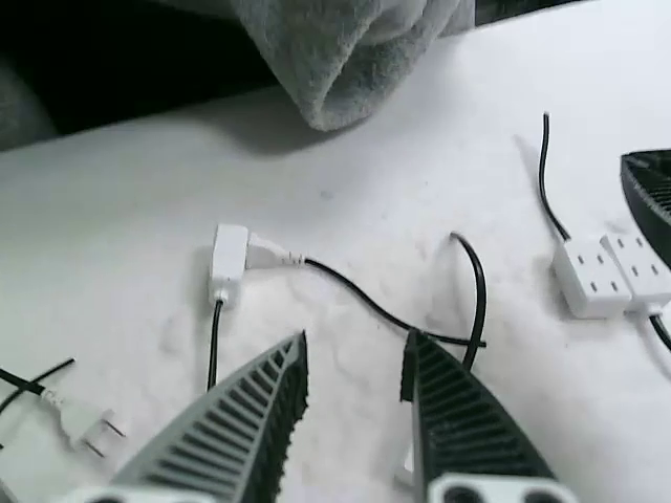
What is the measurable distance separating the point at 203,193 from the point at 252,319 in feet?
0.359

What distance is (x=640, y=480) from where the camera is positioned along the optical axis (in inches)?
9.11

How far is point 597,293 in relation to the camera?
265mm

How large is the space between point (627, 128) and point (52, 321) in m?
0.433

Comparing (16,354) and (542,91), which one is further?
(542,91)

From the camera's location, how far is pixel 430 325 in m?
0.276

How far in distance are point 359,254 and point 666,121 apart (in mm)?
283

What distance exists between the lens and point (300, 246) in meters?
0.309

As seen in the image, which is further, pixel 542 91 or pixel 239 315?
pixel 542 91

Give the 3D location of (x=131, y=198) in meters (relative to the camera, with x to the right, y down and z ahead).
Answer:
(-0.143, -0.036, 0.353)

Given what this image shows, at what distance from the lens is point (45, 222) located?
0.346 metres

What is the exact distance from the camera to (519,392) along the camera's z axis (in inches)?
10.05

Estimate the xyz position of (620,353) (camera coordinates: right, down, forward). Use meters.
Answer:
(0.167, 0.060, 0.270)

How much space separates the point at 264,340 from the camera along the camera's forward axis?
277 millimetres

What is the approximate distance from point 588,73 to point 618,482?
327mm

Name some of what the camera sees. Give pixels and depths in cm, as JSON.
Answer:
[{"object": "multi-socket block", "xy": [608, 275], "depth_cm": 27.0}, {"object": "small white outlet", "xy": [223, 261], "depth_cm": 26.7}, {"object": "loose two-prong plug", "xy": [87, 422], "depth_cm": 24.6}, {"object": "white plug", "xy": [267, 253], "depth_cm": 28.7}]

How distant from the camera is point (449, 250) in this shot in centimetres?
30.1
